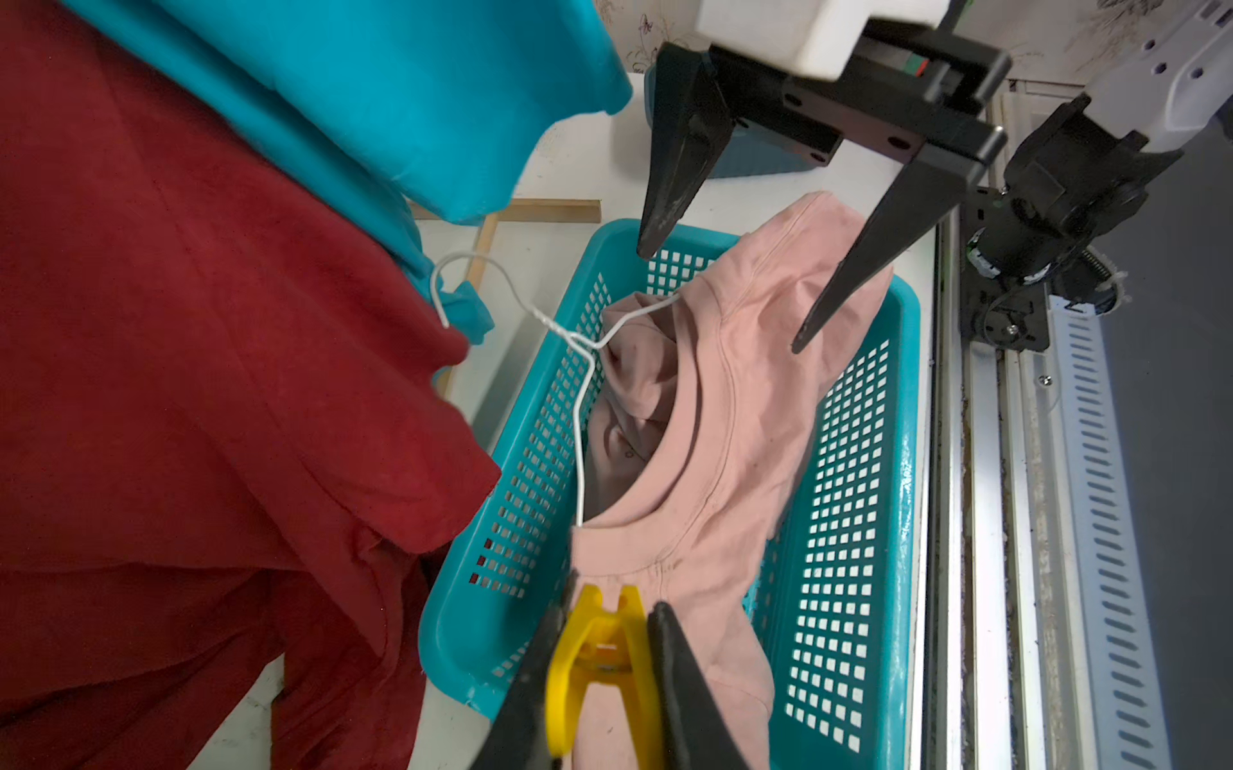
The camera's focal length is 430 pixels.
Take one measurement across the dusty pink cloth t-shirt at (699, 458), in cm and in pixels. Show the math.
Actual span ≈ 16.5 cm
Edges: (588, 431), (796, 483)
Span in pixels = √((796 − 588)² + (483 − 431)²) = 214 px
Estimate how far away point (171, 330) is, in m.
0.12
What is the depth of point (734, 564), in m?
0.25
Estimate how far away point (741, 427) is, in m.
0.28
